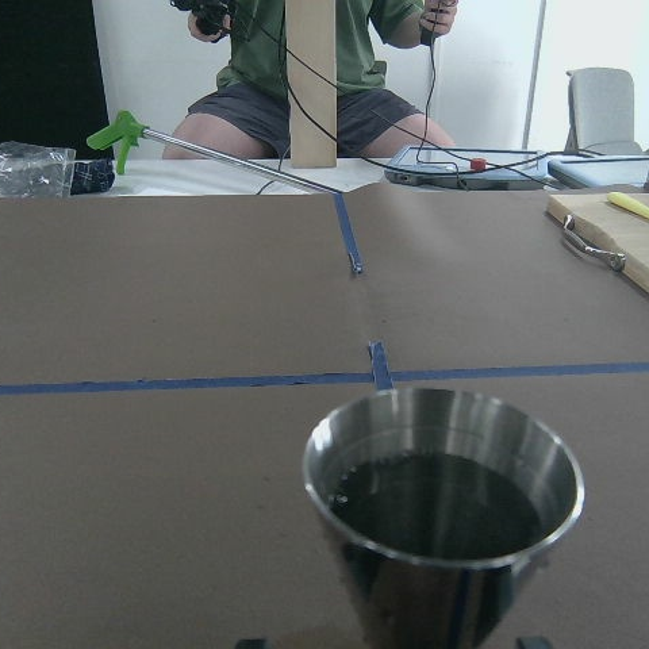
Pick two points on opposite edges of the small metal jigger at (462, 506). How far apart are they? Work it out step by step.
Physical size ≈ 4.6 cm
Opposite edges: (336, 556), (576, 461)
Size in pixels = sqrt((576 - 336)^2 + (556 - 461)^2) = 258 px
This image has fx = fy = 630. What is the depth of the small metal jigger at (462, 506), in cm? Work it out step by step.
Depth = focal length * physical size / size in pixels = 630 * 4.6 / 258 = 11.2 cm
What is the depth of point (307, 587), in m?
0.230
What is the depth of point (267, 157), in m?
1.498
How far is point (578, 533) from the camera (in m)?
0.254
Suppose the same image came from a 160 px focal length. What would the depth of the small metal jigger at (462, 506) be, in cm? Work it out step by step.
Depth = focal length * physical size / size in pixels = 160 * 4.6 / 258 = 2.9 cm
